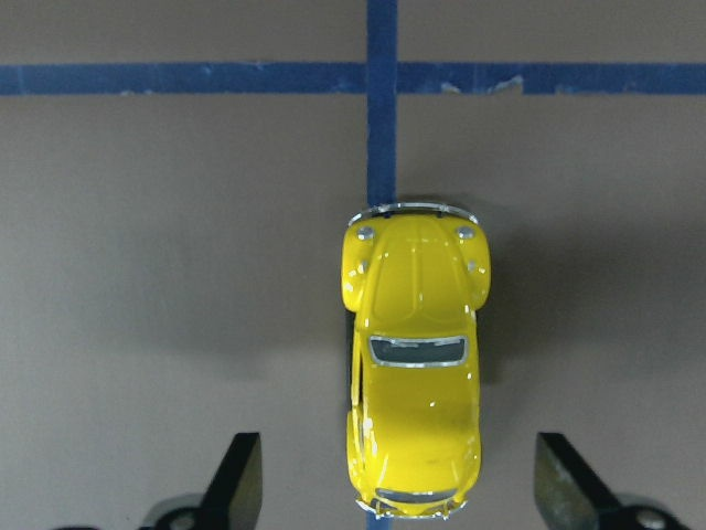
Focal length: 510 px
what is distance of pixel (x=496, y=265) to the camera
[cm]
~18.4 centimetres.
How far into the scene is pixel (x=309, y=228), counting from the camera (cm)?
~18.2 centimetres.
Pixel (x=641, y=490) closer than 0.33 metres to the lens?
Yes.
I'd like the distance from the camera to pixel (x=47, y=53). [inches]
~6.7 inches.
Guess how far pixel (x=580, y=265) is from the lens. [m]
~0.182 metres.
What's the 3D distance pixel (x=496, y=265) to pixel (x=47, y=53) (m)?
~0.170 metres.
